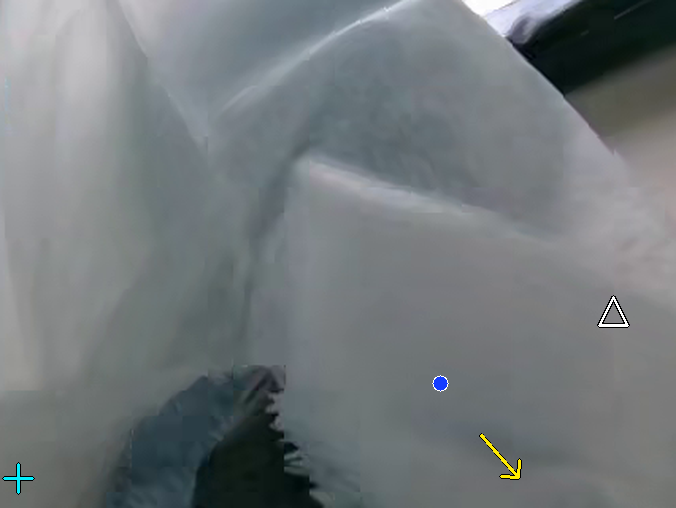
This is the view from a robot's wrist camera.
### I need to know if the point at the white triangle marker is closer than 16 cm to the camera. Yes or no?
yes

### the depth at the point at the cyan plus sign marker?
Depth: 8.7 cm.

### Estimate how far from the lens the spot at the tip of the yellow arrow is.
Maybe 6.5 cm.

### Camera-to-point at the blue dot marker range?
It's about 6.6 cm away.

